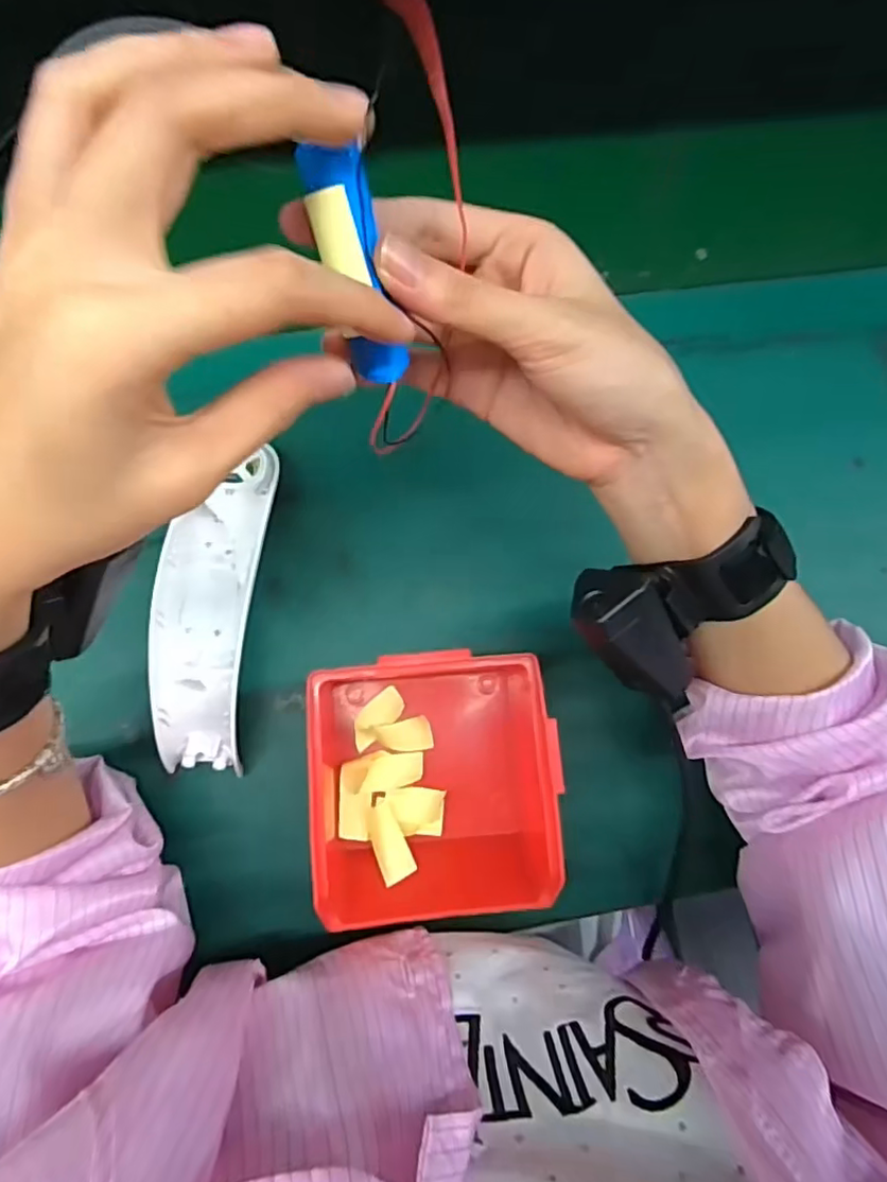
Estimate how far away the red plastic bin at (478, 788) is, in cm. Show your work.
Edge pixels: (434, 651), (434, 921)
Actual span ≈ 14.8 cm
Span in pixels = 921 − 651 = 270 px
Focal length ≈ 630 px
Depth = focal length × actual span ÷ span in pixels = 630 × 14.8 ÷ 270 = 34.5 cm
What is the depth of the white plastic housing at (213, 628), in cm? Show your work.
Edge pixels: (266, 444), (224, 770)
Actual span ≈ 18.8 cm
Span in pixels = √((266 − 224)² + (770 − 444)²) = 329 px
Depth = focal length × actual span ÷ span in pixels = 630 × 18.8 ÷ 329 = 36.0 cm
